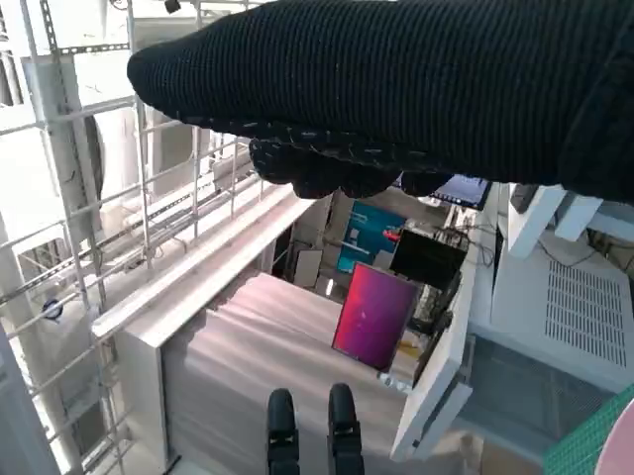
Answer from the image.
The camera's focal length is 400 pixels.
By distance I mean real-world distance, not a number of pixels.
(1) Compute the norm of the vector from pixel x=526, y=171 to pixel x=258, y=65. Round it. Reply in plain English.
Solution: 5 centimetres
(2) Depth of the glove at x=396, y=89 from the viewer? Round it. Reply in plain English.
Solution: Looks like 6 centimetres.
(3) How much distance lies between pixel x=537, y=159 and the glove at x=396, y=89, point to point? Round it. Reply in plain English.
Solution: Somewhere around 2 centimetres.
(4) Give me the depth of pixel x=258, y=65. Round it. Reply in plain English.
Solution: 7 centimetres.
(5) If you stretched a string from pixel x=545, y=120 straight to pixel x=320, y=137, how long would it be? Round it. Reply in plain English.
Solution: approx 4 centimetres
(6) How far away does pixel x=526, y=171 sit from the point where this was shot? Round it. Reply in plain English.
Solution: 6 centimetres or so.
